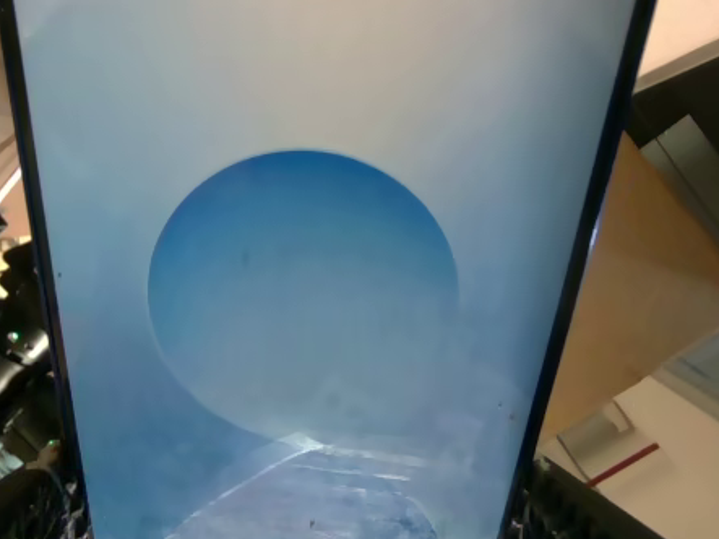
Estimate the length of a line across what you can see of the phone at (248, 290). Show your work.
True size ≈ 8.1 cm
Edges: (44, 290), (576, 290)
Size in pixels = 576 - 44 = 532 px
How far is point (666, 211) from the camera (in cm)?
81.8
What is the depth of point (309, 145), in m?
0.072
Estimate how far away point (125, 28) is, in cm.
6.6
